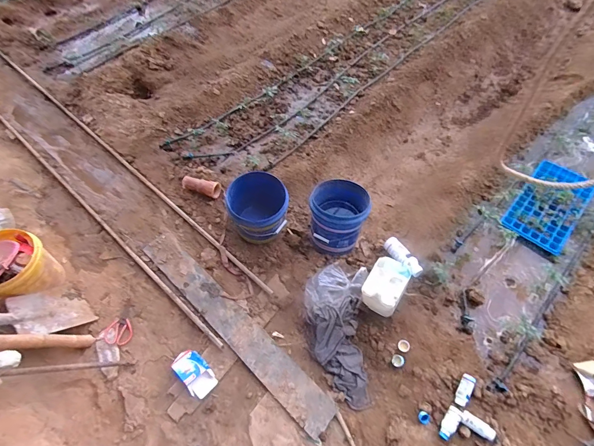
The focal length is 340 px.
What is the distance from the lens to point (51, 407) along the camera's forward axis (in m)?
1.211

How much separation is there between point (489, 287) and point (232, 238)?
3.954ft

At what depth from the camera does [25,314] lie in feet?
4.306

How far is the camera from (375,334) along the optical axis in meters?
1.393

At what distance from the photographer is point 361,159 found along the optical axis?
197.9 centimetres

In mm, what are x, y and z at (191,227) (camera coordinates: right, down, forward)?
(-528, 25, 1695)

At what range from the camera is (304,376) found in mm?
1344

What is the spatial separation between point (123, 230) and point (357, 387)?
1.283 metres

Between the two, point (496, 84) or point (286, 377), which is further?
point (496, 84)

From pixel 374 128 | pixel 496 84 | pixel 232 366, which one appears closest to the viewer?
pixel 232 366

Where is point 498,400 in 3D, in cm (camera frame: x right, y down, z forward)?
(74.7, 65.9, 125.4)

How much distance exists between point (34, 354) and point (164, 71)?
1.872m

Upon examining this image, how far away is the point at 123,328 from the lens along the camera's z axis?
1.423 metres

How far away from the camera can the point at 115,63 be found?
87.14 inches

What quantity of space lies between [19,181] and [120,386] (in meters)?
1.196

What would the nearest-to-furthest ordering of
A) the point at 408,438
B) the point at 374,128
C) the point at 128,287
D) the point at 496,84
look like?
the point at 408,438 → the point at 128,287 → the point at 374,128 → the point at 496,84

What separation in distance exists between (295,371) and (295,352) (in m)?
0.078

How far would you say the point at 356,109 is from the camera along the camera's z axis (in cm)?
209.6

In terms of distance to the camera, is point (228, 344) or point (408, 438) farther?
point (228, 344)

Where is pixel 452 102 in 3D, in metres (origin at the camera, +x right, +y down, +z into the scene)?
(1.063, -0.825, 2.307)

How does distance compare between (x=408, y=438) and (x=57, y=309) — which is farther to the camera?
(x=57, y=309)

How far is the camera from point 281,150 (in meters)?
1.981

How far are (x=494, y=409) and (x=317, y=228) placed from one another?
3.134 ft
